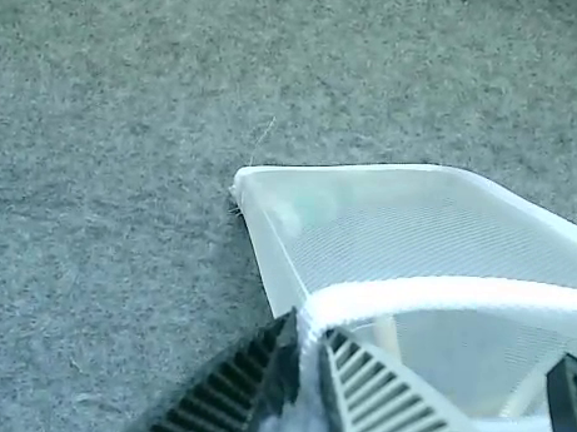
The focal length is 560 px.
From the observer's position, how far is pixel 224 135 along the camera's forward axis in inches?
13.58

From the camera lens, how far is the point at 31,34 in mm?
359

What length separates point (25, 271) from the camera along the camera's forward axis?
31.4 centimetres

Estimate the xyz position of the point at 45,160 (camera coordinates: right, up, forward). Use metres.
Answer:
(-0.138, 0.031, 0.335)

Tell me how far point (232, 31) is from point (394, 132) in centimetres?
12.1

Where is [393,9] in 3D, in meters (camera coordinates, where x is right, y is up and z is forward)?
(0.070, 0.136, 0.380)

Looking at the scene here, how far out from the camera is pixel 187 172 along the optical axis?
336mm

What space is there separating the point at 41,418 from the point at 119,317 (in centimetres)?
6.2

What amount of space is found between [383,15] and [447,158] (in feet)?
0.352

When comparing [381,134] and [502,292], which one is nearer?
[502,292]

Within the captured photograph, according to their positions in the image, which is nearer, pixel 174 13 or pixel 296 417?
pixel 296 417

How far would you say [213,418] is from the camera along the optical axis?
95 millimetres

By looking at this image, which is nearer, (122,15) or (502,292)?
(502,292)

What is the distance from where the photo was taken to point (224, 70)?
0.359 meters

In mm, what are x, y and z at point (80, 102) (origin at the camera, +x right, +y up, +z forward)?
(-122, 67, 347)

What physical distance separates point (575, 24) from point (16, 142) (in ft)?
1.191

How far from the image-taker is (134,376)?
294mm

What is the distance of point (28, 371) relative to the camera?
29.7cm

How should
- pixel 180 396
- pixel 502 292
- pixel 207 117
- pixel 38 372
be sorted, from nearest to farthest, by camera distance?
pixel 180 396 < pixel 502 292 < pixel 38 372 < pixel 207 117

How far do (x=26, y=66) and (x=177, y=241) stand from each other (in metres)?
0.141

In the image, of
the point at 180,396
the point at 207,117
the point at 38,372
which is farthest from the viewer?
the point at 207,117

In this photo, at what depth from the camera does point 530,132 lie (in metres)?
0.354
